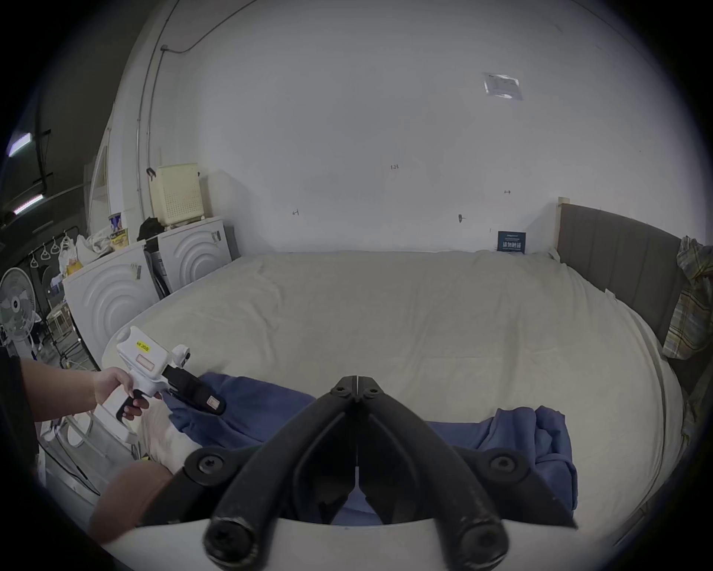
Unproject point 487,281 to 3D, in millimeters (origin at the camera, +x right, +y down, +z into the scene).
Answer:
(455, -15, 641)

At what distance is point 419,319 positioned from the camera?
49.4 centimetres

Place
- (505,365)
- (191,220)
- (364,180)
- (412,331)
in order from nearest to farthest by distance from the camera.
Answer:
1. (505,365)
2. (412,331)
3. (364,180)
4. (191,220)

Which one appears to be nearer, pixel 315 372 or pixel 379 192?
pixel 315 372

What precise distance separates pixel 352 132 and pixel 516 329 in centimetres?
117.7

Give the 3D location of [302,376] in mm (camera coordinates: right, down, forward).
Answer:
(-102, 171, 367)

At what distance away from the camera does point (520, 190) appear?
82.2cm

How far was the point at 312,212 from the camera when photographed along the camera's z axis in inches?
48.75

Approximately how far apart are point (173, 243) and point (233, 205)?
0.605m

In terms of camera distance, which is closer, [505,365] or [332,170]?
[505,365]

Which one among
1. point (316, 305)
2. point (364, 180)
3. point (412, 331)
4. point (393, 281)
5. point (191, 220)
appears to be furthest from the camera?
point (191, 220)

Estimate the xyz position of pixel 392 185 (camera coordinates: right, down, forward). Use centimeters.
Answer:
(19.5, -53.7, 103.9)

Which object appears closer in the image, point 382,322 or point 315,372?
point 315,372

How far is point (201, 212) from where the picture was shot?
1333 millimetres

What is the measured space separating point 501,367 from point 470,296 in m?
0.287

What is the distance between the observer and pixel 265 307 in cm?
62.4

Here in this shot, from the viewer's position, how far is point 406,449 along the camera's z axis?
0.054 metres

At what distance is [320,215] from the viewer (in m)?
1.232

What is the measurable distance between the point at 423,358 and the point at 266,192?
4.595 feet

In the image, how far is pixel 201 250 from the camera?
1163 mm

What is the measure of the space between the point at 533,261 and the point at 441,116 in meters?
0.858

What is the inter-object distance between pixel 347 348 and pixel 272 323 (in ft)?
0.776

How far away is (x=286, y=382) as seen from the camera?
1.162ft
